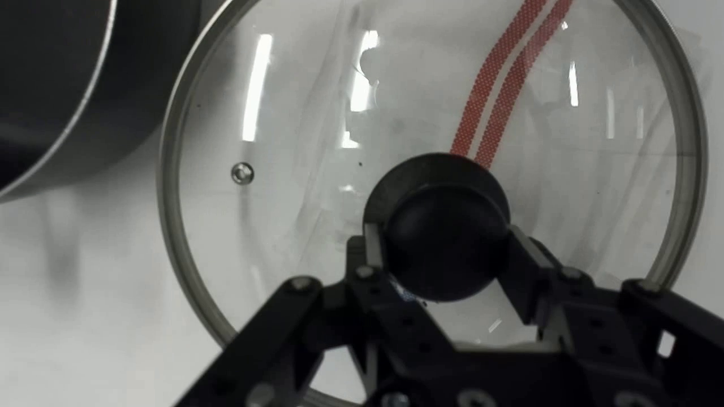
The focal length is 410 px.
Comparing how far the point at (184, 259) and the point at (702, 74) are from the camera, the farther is the point at (702, 74).
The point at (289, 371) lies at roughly 9.7 cm from the camera.
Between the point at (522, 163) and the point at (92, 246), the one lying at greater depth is the point at (92, 246).
